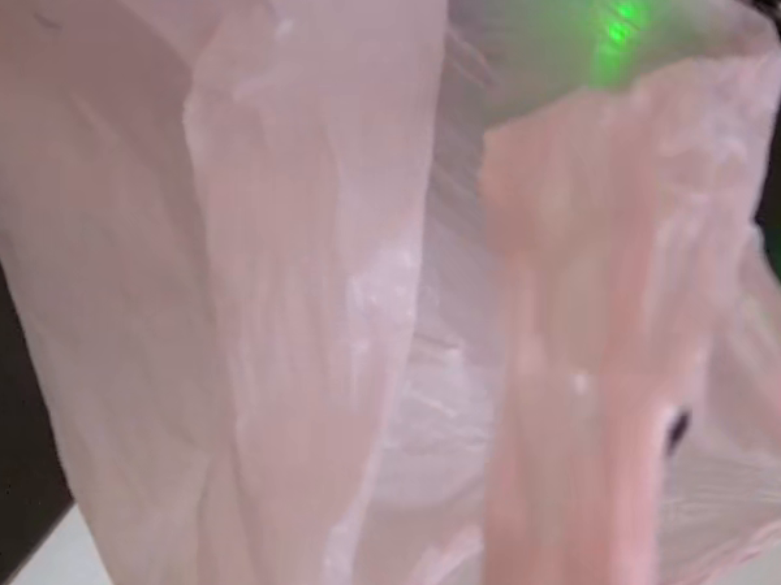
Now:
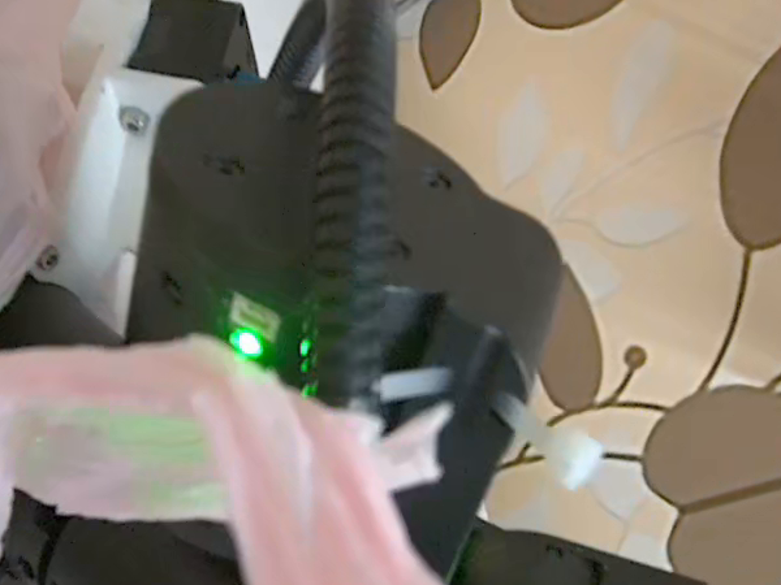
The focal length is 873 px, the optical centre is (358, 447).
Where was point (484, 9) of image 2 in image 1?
out of view
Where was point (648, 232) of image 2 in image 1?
out of view
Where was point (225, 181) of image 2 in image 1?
moved
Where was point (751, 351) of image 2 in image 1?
out of view
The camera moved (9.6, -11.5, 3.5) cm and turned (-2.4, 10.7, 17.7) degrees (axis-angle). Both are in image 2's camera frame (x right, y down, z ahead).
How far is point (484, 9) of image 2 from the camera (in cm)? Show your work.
In image 1: out of view, so can't triangulate
Estimated depth ~ 73.8 cm
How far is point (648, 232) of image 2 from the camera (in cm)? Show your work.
In image 1: out of view, so can't triangulate
Estimated depth ~ 66.9 cm
